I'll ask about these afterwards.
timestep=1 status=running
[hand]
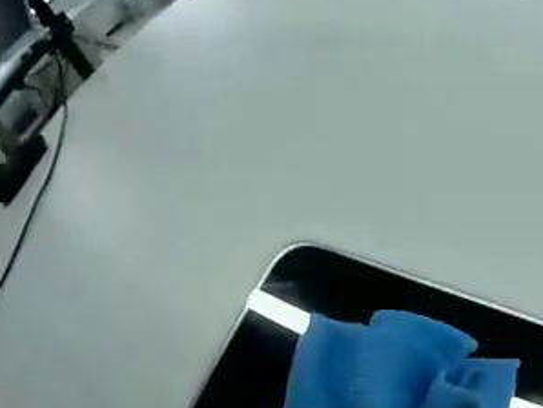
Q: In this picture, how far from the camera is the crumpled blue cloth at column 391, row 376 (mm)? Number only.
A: 106
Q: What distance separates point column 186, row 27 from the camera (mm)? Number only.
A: 478
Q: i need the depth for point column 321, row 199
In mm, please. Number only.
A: 196
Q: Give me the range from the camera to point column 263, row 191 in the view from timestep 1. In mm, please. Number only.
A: 217
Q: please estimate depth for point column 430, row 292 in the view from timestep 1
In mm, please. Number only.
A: 138
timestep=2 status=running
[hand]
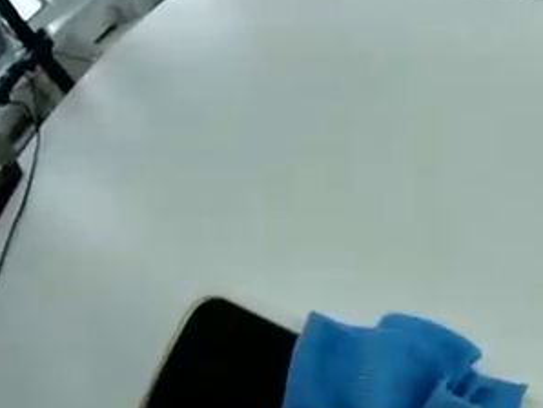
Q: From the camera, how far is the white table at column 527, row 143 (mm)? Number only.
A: 161
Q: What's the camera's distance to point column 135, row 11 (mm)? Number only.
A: 3913
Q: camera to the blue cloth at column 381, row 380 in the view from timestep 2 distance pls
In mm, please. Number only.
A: 106
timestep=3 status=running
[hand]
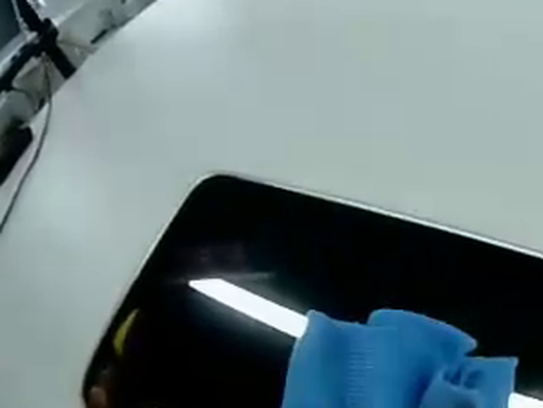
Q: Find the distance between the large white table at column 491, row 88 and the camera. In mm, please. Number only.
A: 200
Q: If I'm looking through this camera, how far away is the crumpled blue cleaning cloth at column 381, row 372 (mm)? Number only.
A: 104
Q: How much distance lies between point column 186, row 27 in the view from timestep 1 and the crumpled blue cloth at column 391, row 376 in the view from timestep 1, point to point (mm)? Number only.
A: 499
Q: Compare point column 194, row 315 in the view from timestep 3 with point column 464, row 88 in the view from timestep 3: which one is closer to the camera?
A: point column 194, row 315 in the view from timestep 3
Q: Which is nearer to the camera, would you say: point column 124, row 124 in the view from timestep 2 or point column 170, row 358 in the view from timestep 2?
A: point column 170, row 358 in the view from timestep 2
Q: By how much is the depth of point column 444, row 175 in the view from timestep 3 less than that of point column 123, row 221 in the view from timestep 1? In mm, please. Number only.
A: 88
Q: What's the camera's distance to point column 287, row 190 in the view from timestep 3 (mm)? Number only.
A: 203
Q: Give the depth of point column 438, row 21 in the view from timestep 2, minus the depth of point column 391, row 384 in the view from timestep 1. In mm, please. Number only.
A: 151
